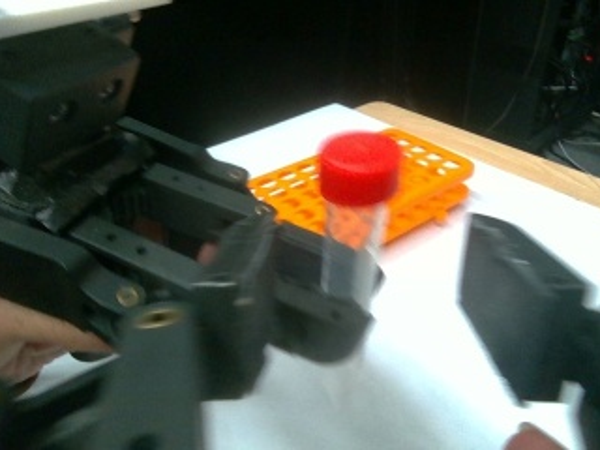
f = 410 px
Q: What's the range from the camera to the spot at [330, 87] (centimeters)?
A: approx. 147 centimeters
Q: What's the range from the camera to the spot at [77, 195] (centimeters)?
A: approx. 13 centimeters
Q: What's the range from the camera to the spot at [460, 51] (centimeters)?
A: approx. 145 centimeters
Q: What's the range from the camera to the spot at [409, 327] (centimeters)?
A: approx. 30 centimeters
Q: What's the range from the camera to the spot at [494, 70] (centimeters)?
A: approx. 140 centimeters
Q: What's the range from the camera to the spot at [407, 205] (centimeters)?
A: approx. 35 centimeters
